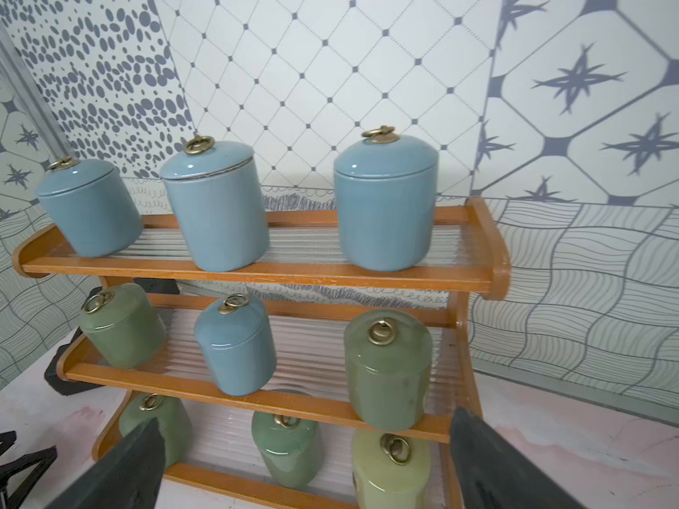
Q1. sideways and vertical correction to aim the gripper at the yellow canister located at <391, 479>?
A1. Roughly 8.1 cm to the right and 21.3 cm down.

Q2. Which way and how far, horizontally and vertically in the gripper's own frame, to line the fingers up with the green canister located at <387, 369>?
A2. The in-plane displacement from the gripper axis to the green canister located at <387, 369> amounts to 6.3 cm to the right and 8.6 cm down.

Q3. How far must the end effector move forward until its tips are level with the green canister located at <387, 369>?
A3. 11.1 cm more.

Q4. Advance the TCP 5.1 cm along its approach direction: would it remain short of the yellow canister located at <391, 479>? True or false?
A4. True

